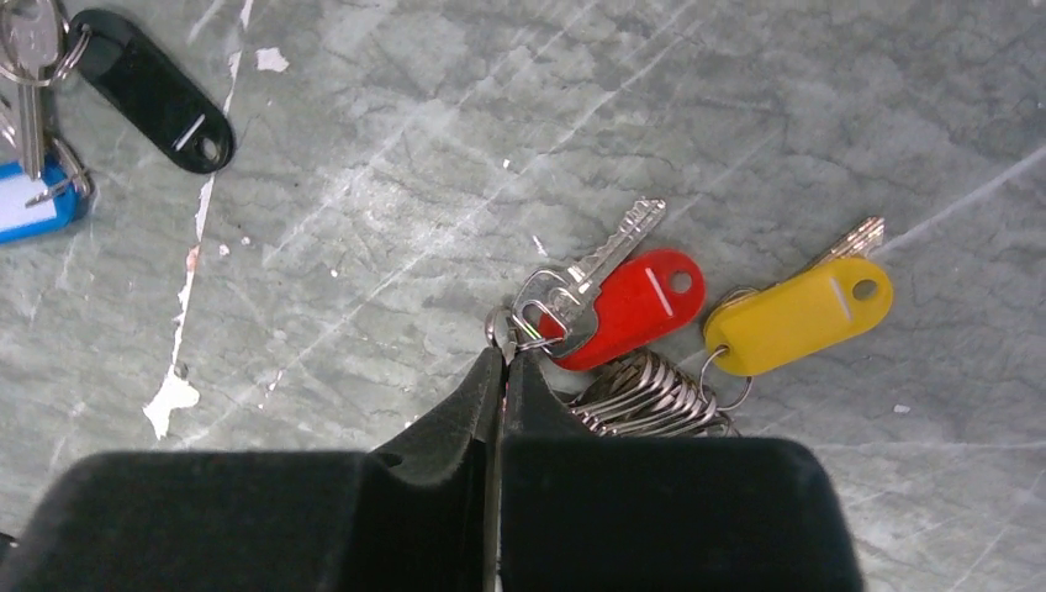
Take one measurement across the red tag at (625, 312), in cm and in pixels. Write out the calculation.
Actual size ≈ 2.2 cm
Edge pixels: (608, 277), (642, 345)
Apparent size = √((642 − 608)² + (345 − 277)²) = 76 px
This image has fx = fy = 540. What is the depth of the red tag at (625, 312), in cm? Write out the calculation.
Depth = focal length × actual size ÷ apparent size = 540 × 2.2 ÷ 76 = 15.6 cm
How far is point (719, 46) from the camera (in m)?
0.124
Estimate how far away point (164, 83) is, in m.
0.141
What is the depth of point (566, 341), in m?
0.156
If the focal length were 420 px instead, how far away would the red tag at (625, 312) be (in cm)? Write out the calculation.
Depth = focal length × actual size ÷ apparent size = 420 × 2.2 ÷ 76 = 12.2 cm
